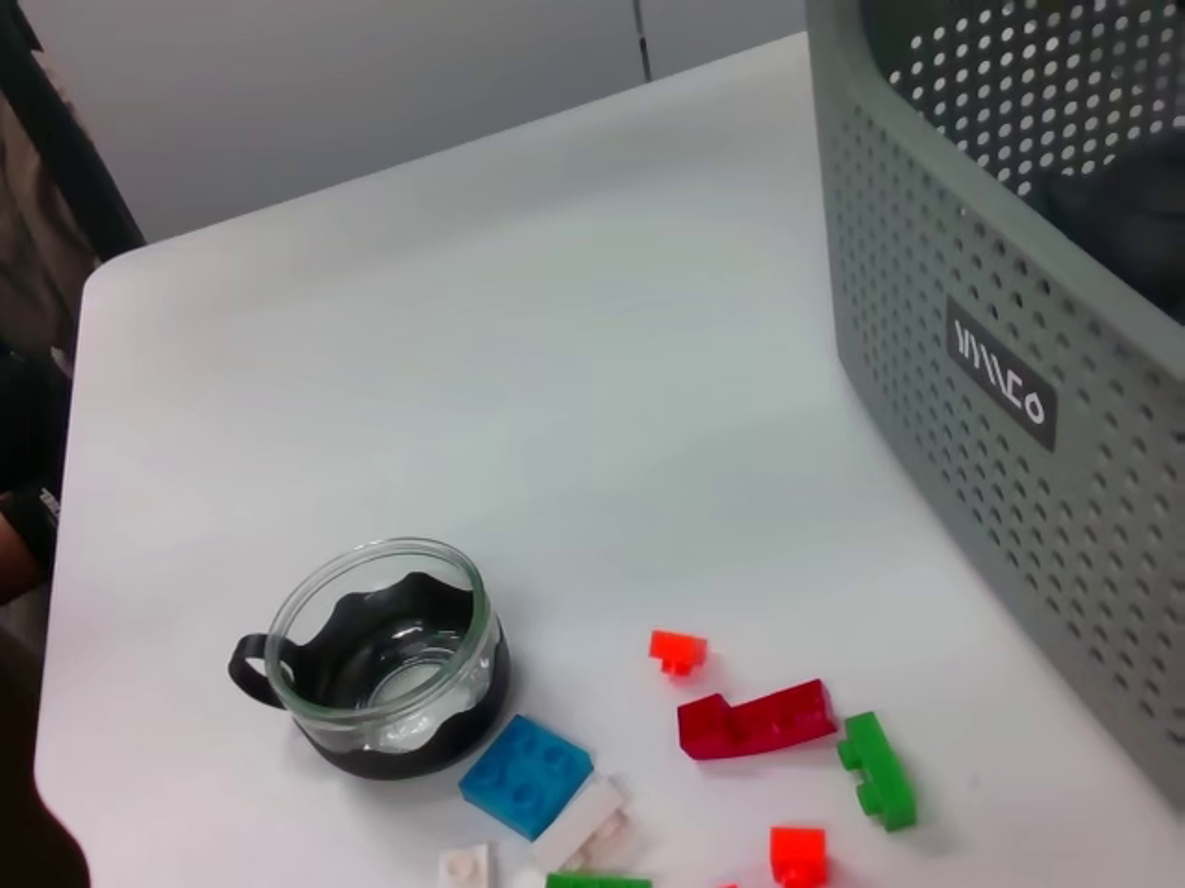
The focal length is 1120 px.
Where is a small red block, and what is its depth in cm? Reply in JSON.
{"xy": [797, 850], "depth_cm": 32.4}
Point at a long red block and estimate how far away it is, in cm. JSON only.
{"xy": [791, 716], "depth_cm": 35.8}
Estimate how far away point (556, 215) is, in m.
0.626
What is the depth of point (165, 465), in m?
0.534
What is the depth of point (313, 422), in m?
0.535
